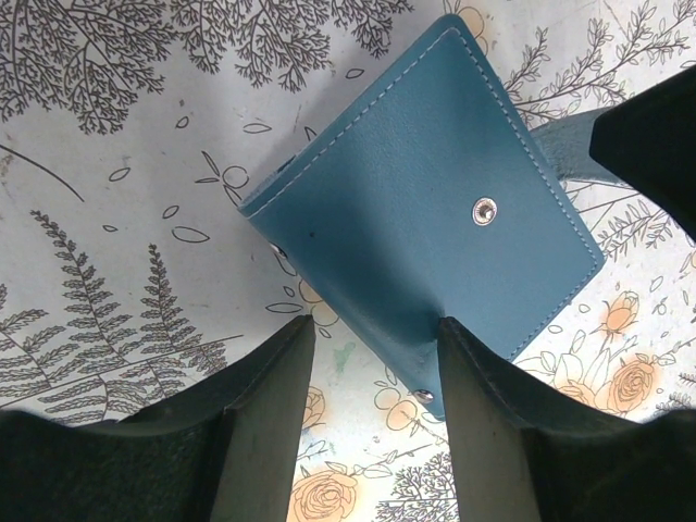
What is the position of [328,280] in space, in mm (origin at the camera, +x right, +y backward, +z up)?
(-5, -133, -5)

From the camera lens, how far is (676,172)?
0.095m

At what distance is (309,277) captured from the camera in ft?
0.434

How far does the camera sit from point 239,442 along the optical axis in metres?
0.074

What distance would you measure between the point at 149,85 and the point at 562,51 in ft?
0.430

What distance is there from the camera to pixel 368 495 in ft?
0.577

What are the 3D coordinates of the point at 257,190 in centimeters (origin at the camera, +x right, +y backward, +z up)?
(-2.6, -13.8, 2.0)

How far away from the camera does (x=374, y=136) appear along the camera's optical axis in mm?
125

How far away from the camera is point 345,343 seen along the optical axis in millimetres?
158

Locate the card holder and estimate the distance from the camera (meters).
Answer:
(410,218), 0.134 meters

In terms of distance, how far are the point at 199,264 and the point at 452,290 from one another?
0.077 metres

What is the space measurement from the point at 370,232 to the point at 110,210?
7.0cm

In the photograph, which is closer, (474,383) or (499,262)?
(474,383)

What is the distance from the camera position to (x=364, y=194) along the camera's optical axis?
12.9cm

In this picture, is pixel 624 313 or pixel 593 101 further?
pixel 624 313

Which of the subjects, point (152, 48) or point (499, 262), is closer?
point (152, 48)

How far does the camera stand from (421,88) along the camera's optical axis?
124 mm
